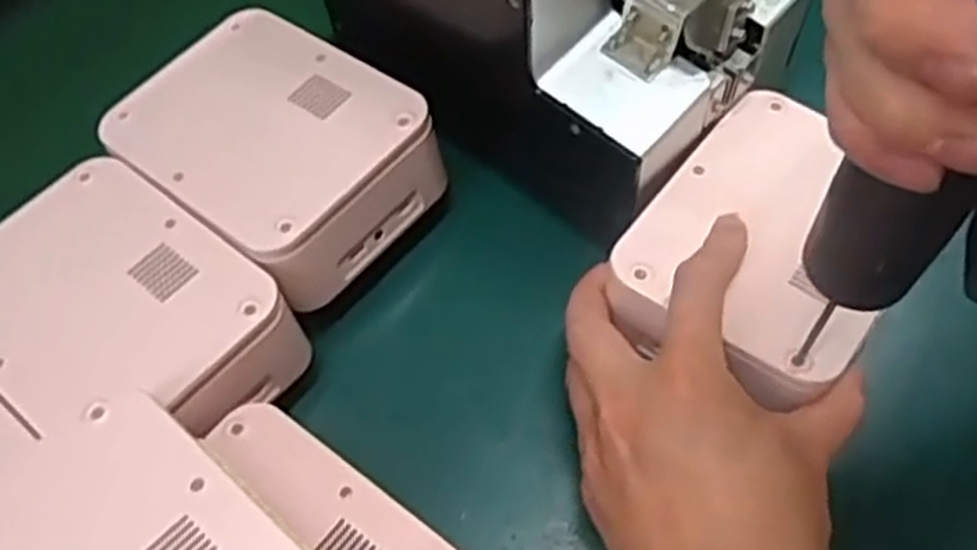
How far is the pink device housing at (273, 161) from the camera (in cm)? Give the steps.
Edges: (178, 55), (396, 241)
True size: about 12.6 cm
Size in pixels = sqrt((396 - 178)^2 + (241 - 55)^2) = 287 px
Focal length: about 920 px
Depth = focal length * true size / size in pixels = 920 * 12.6 / 287 = 40.4 cm
